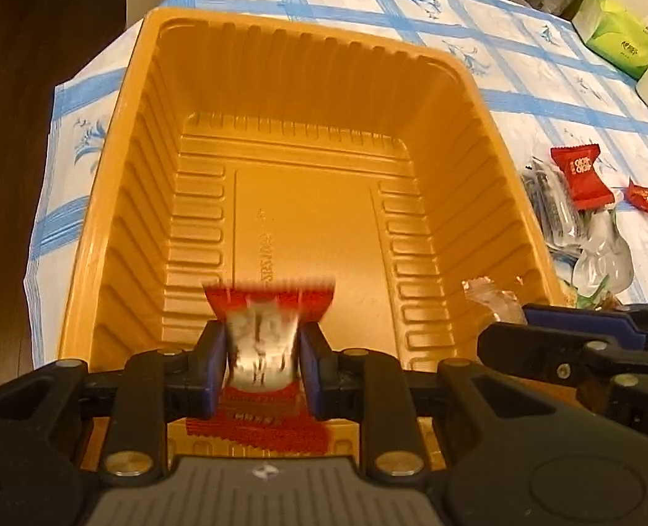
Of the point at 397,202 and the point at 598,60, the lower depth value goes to the point at 397,202.
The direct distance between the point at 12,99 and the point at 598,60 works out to one hundred fifty-two centimetres.
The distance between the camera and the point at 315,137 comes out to thirty centimetres.
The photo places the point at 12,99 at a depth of one hundred thirteen centimetres.
